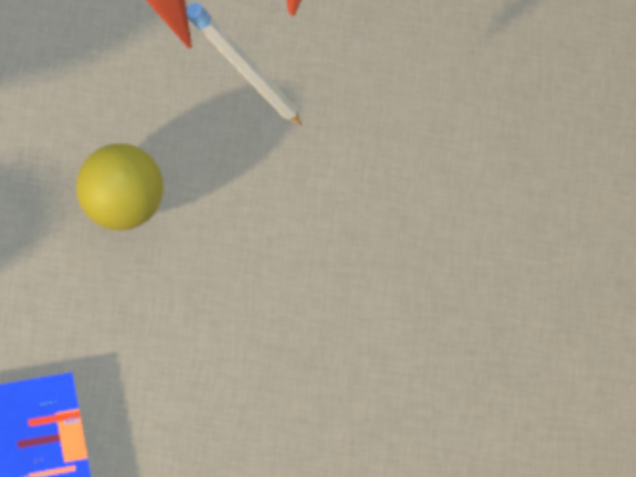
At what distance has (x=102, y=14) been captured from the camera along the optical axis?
123.9 cm

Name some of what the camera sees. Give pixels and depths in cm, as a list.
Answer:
- ball (119, 187): 114.7 cm
- pencil (242, 61): 109.5 cm

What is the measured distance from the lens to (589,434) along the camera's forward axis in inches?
47.47

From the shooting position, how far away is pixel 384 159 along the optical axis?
1.240 meters

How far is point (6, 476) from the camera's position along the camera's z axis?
3.688 feet

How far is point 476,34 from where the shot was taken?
1.277m
